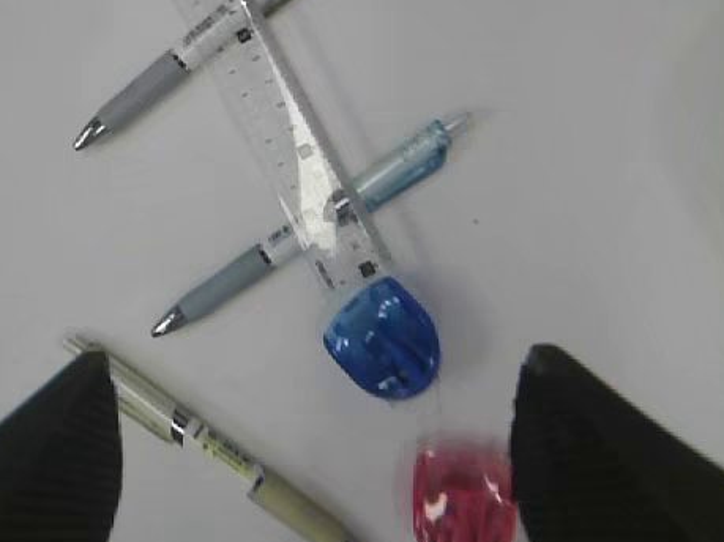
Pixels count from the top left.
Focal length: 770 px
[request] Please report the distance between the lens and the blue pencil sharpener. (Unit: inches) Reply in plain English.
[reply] It's about 11.2 in away.
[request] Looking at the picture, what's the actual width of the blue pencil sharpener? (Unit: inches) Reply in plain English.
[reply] 1.6 in, roughly.
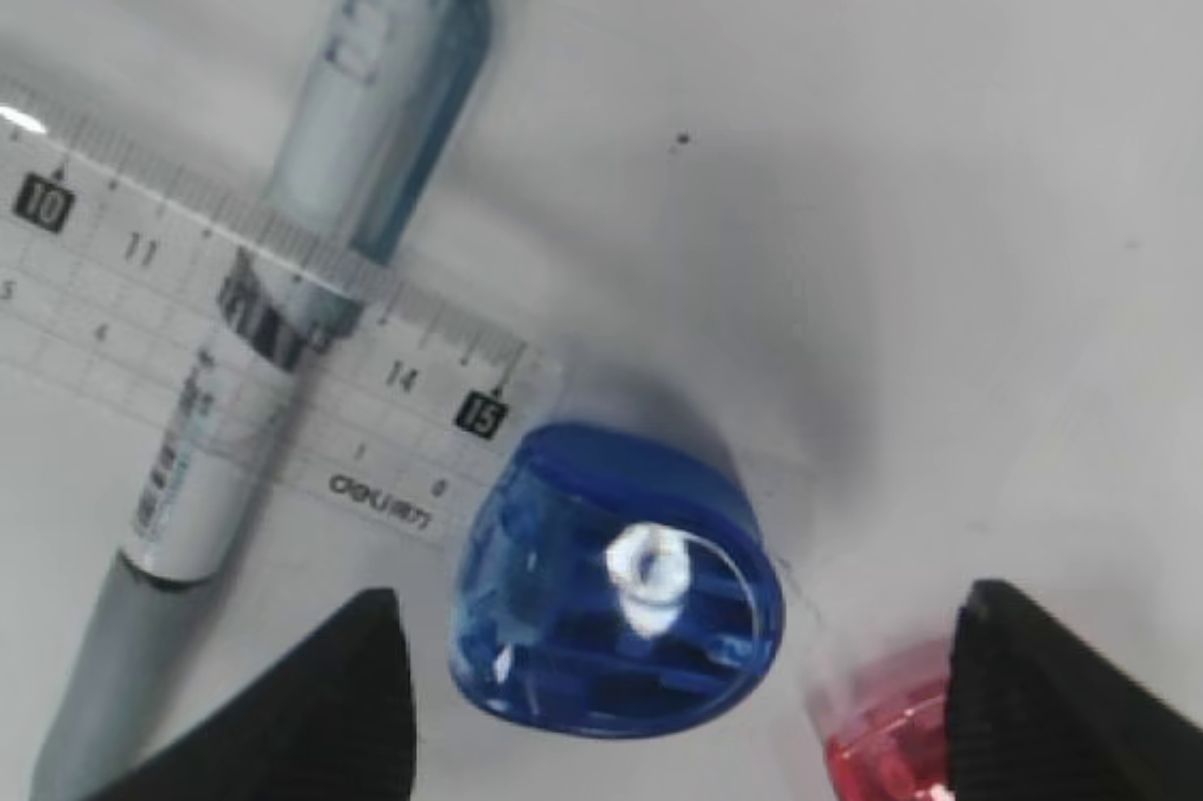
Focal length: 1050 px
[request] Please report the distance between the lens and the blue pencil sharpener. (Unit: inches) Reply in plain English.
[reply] It's about 5.1 in away.
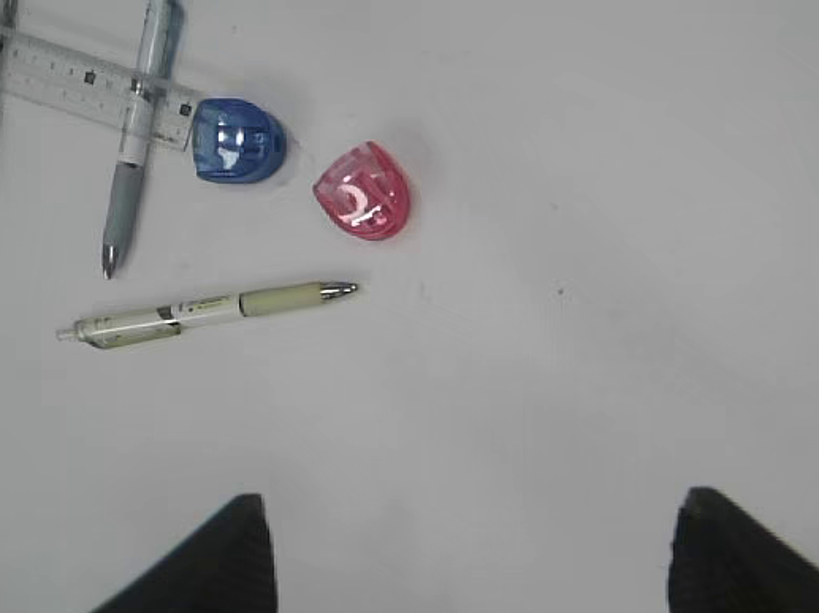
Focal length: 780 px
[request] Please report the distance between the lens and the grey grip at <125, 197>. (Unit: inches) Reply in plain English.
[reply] It's about 14.6 in away.
